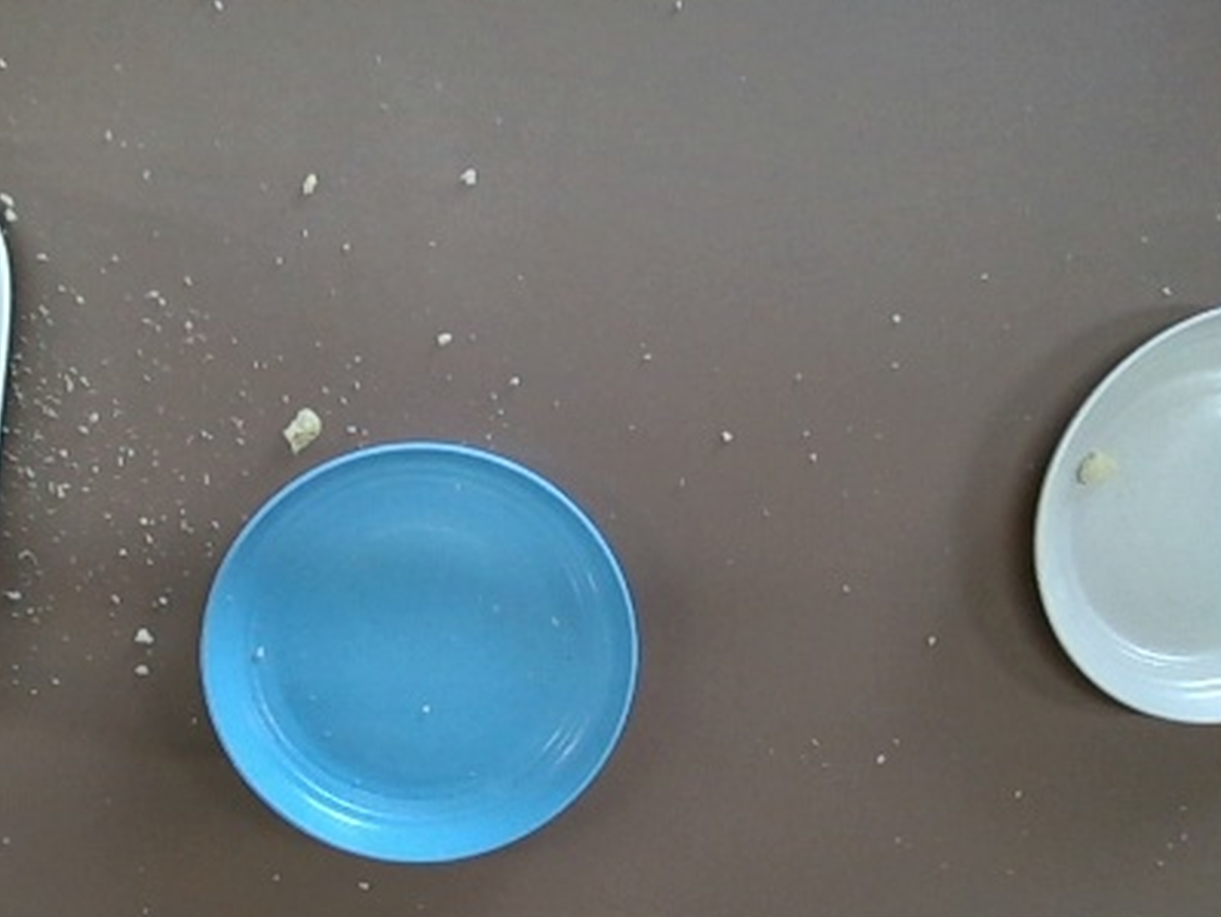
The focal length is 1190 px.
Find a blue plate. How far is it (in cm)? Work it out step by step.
Pixel: (418, 660)
Edge pixels: (269, 502), (569, 802)
Size in the image = √((569 − 269)² + (802 − 502)²) = 424 px
Real size ≈ 19.8 cm
Depth = focal length × real size / size in the image = 1190 × 19.8 / 424 = 55.6 cm
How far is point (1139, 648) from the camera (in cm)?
57.6
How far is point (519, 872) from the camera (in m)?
0.601
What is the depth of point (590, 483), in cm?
55.3
